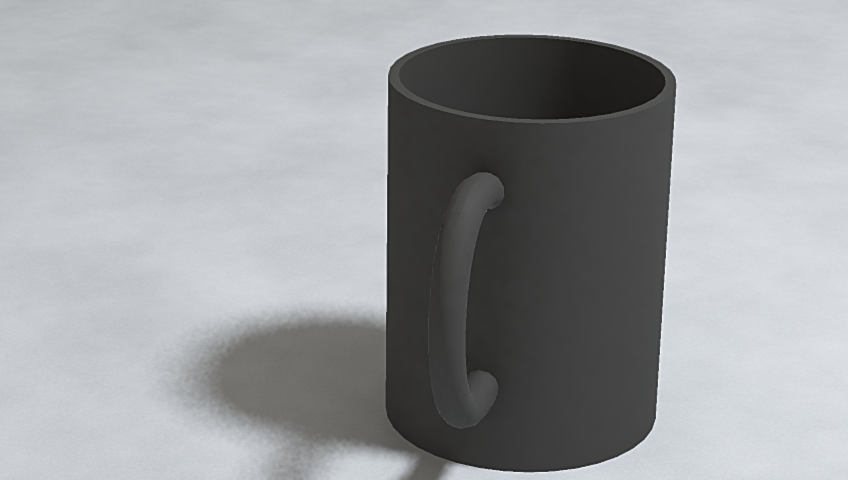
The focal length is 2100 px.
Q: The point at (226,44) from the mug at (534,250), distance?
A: about 43.1 cm
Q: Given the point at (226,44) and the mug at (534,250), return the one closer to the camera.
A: the mug at (534,250)
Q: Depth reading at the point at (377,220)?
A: about 77.1 cm
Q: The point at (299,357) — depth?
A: about 66.2 cm
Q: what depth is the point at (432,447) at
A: about 60.3 cm
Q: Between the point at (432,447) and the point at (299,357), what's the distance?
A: about 7.6 cm
